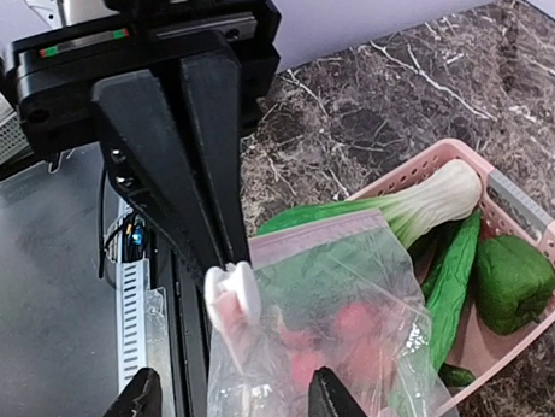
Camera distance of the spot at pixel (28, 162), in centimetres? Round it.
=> Roughly 76 centimetres
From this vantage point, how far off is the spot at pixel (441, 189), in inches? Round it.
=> Roughly 14 inches
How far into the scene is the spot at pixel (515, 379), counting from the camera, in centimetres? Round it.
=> Roughly 32 centimetres
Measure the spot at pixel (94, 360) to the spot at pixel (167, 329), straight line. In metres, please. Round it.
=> Roughly 0.11 metres
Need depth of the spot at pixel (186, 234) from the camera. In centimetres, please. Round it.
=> Roughly 12 centimetres
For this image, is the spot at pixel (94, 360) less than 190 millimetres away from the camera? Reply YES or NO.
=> NO
